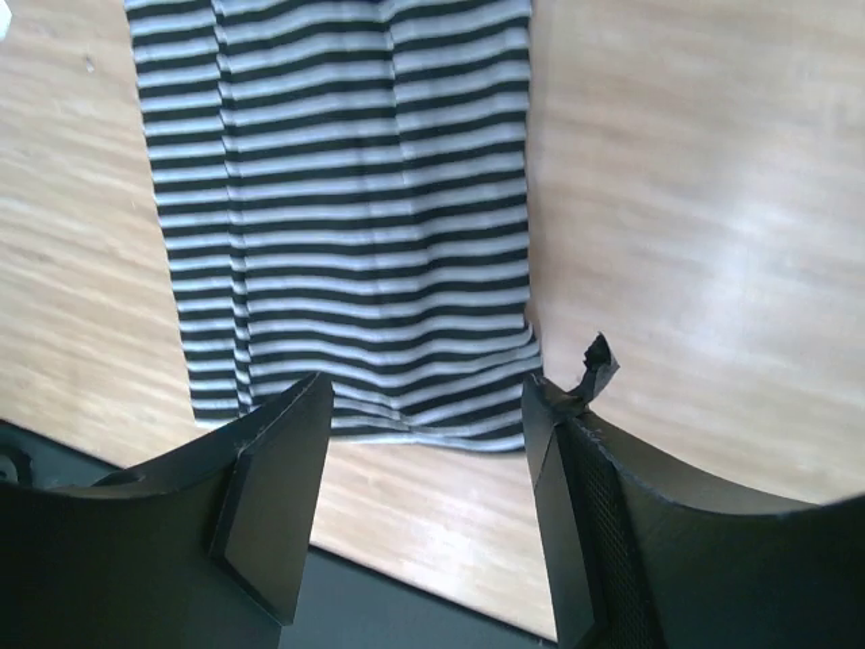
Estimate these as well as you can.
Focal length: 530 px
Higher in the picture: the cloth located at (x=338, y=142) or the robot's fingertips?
the cloth located at (x=338, y=142)

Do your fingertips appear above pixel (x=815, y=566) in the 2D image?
yes

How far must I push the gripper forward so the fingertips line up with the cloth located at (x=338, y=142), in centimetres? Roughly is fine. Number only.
11

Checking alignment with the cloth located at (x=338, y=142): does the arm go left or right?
left

